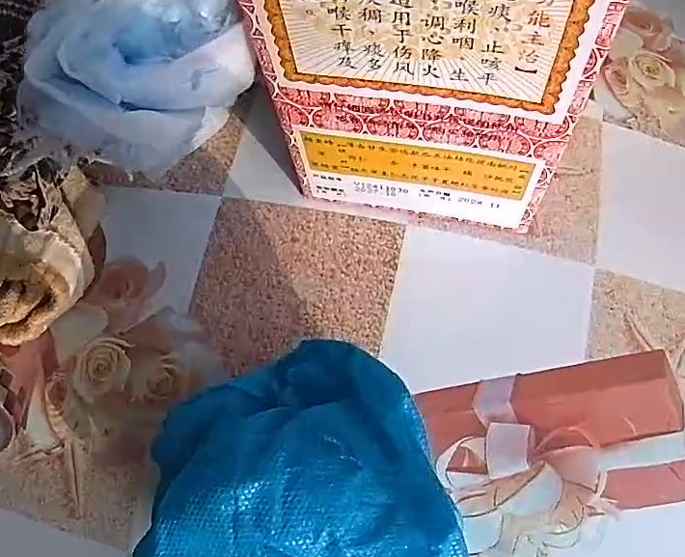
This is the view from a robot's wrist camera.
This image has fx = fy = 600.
Query: camera to the point at (460, 144) distance pls
A) 268 mm B) 155 mm
Result: B)
Query: Which object, the point at (253, 524) or the point at (490, 403), has more distance to the camera?
A) the point at (490, 403) B) the point at (253, 524)
Result: A)
Query: How much is the distance from the point at (105, 276) to the point at (236, 92)?
A) 178 mm B) 346 mm C) 47 mm D) 92 mm
Result: D)
